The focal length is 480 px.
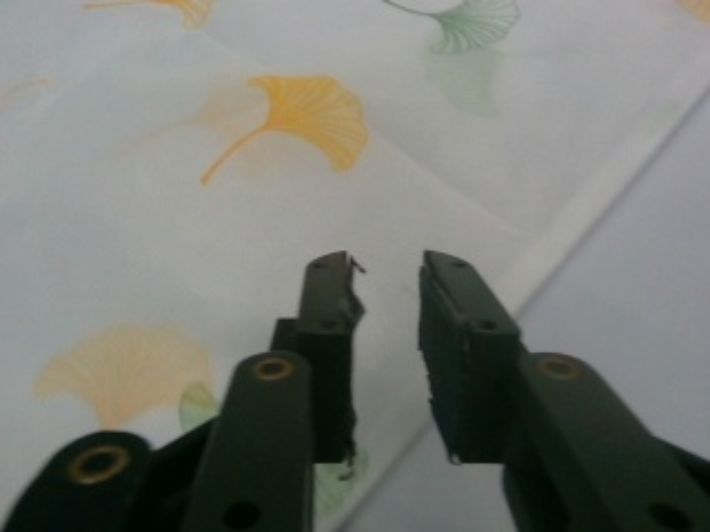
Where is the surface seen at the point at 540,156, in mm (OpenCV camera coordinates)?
(69, -41, 181)

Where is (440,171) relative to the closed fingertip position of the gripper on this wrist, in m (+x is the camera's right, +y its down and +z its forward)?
(0.025, -0.043, 0.067)

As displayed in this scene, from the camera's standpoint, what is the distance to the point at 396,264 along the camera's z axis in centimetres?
16.7

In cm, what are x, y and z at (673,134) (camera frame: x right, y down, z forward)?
(12.7, -5.3, 19.4)

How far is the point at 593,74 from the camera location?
19.7 centimetres

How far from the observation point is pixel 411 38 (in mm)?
206

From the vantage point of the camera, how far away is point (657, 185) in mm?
185

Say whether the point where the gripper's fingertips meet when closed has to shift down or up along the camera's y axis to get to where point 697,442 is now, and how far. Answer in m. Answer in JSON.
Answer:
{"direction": "down", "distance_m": 0.045}

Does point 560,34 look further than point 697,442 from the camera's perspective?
Yes

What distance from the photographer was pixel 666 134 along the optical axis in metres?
0.194

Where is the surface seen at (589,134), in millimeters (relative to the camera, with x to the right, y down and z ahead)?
(90, -51, 186)

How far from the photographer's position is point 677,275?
0.561 feet

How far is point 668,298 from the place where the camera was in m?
0.168

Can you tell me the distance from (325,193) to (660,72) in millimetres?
153

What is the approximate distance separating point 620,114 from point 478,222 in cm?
8.0

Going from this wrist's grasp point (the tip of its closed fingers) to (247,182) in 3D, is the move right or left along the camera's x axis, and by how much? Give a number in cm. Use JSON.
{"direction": "left", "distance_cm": 4.6}

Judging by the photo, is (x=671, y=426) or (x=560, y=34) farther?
(x=560, y=34)

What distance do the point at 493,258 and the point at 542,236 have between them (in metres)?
0.019

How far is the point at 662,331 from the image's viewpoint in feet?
0.535

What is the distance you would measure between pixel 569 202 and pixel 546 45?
7.5 cm

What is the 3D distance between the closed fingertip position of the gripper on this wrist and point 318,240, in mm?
65

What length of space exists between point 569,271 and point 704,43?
5.25 inches

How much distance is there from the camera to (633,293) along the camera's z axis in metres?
0.168

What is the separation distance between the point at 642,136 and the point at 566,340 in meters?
0.094
